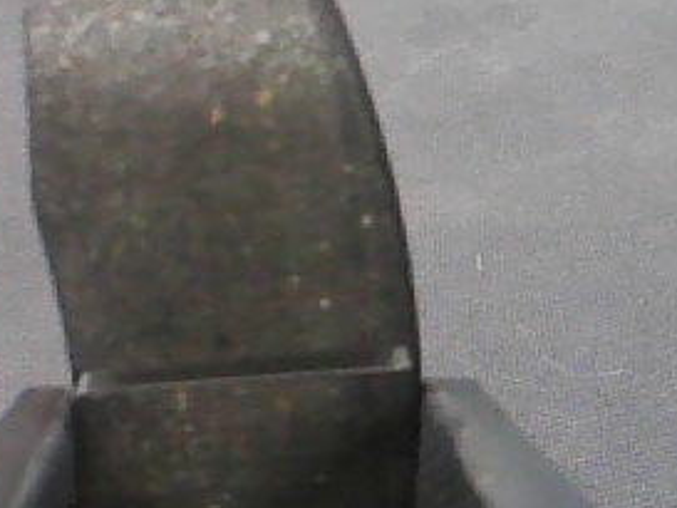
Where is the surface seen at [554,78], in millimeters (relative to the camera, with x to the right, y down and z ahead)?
(102, -84, 584)

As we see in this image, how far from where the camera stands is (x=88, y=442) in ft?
0.403

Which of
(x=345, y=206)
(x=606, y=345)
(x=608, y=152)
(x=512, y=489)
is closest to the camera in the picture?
(x=512, y=489)

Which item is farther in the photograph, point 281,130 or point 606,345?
point 606,345

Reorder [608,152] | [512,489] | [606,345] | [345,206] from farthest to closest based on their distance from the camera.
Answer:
[608,152], [606,345], [345,206], [512,489]

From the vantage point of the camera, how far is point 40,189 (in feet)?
0.389

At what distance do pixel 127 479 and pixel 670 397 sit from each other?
0.325 m

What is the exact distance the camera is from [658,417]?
415 millimetres

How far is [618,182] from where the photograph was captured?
1.688 feet

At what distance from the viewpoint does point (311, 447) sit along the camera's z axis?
12.5cm

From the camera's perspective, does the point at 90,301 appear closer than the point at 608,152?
Yes

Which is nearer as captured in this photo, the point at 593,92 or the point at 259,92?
the point at 259,92

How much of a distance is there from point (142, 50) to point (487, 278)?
1.206ft

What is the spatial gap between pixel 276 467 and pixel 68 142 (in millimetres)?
39

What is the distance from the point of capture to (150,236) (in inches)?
4.68

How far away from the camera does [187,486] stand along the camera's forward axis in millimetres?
125

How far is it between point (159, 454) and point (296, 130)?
3.5 cm

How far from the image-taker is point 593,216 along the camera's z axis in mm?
498

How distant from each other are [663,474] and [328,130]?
1.006ft

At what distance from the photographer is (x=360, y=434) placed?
125mm

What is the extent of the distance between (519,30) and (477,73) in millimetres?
45

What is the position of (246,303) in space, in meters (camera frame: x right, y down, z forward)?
(-0.009, 0.005, 0.121)

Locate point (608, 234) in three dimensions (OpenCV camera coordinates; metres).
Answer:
(0.105, -0.008, 0.489)
